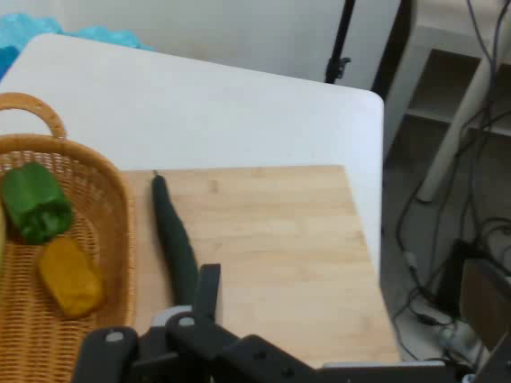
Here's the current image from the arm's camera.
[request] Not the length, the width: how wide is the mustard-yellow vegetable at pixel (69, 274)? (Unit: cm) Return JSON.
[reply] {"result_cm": 5.0}
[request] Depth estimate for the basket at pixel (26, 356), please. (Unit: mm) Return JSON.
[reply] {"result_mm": 549}
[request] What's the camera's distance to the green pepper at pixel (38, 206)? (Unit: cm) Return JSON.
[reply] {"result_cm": 60.3}
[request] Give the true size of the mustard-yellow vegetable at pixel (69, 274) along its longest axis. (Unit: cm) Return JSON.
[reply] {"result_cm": 8.8}
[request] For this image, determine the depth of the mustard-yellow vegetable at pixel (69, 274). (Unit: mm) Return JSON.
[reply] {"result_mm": 565}
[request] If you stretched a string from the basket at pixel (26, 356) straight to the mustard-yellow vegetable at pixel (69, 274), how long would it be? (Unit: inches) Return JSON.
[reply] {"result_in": 3.5}
